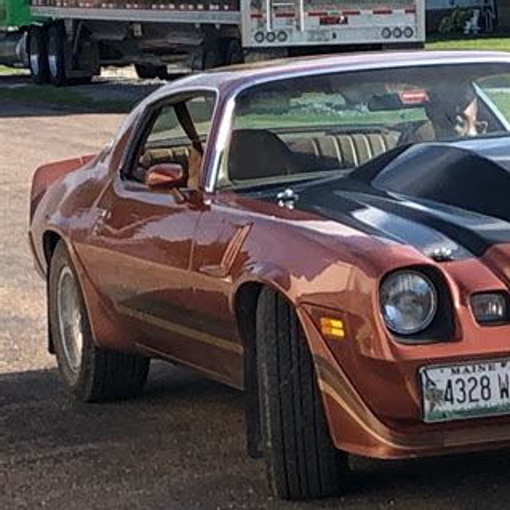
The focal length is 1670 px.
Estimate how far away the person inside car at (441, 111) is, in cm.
679.7
